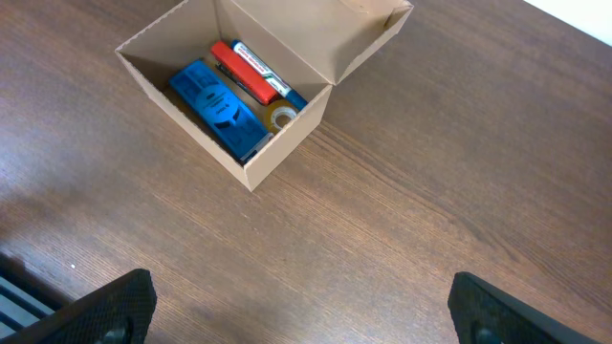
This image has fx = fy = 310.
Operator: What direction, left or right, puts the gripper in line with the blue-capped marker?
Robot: Left
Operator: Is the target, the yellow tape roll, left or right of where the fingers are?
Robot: Left
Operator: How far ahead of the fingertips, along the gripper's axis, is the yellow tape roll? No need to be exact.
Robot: 13 inches
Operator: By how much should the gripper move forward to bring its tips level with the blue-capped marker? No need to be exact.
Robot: 13 inches
